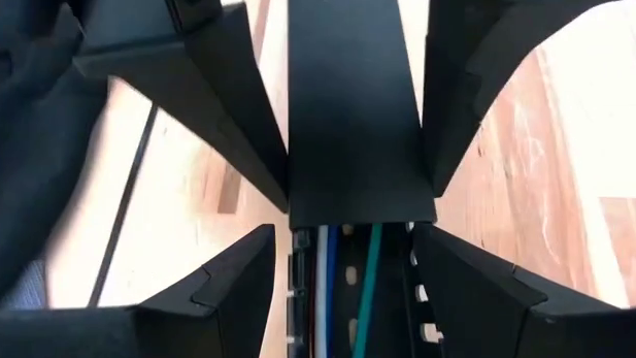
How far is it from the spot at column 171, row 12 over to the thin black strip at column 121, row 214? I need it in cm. 13.2 cm
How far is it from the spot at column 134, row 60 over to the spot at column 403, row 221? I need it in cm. 8.8 cm
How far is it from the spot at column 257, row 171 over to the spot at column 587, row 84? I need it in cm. 19.7 cm
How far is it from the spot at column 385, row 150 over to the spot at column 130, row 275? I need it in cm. 12.9 cm
